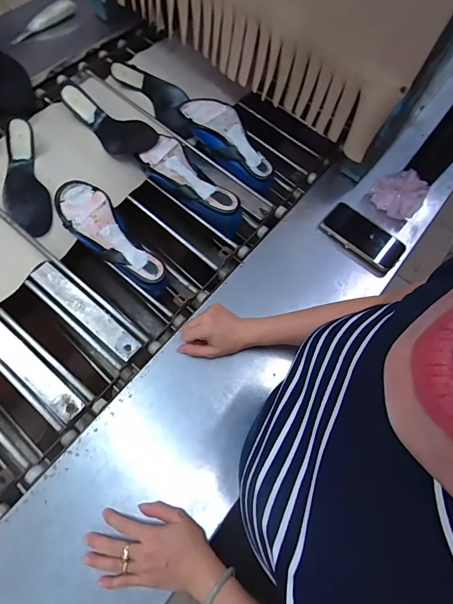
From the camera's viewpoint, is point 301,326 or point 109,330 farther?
point 109,330

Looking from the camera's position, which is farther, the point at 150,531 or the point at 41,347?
the point at 41,347

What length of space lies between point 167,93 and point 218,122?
0.180 m

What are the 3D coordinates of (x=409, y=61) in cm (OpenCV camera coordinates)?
(33.1, -43.3, 65.3)

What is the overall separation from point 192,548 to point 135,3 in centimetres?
103.5

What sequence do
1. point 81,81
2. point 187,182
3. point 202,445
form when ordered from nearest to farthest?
1. point 202,445
2. point 187,182
3. point 81,81

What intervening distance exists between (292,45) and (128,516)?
817 millimetres

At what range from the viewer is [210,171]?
831 millimetres

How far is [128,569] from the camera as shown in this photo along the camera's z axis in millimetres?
466

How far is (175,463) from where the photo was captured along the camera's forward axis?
0.551m

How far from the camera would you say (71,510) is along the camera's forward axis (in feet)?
1.679

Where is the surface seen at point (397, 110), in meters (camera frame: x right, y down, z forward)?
(0.299, -0.334, 0.633)

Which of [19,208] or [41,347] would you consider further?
[19,208]

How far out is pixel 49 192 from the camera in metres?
0.757

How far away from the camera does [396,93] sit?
0.620m

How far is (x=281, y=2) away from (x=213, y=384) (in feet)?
2.076

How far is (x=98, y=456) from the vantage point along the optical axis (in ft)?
1.764

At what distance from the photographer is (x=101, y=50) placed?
913 millimetres

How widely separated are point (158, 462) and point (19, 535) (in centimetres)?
20.1

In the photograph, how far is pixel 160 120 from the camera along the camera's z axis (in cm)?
84.9

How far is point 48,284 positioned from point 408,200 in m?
0.738

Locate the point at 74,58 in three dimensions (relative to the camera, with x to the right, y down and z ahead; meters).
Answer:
(-0.375, -0.602, 0.895)

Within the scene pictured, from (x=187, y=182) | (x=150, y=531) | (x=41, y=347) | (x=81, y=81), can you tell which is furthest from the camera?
(x=81, y=81)
